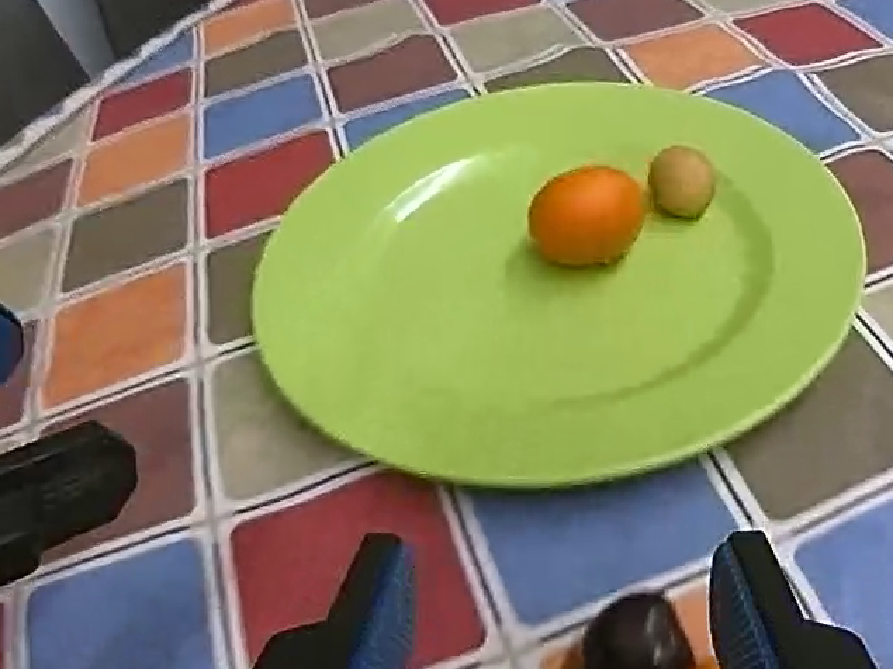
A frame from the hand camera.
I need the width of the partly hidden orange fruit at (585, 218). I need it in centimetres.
Roughly 4.1 cm.

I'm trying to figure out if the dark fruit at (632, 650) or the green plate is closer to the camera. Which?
Looks like the dark fruit.

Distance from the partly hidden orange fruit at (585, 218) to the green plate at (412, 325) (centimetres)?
~7.1 cm

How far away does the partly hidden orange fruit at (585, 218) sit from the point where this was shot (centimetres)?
That's 29.6 cm.

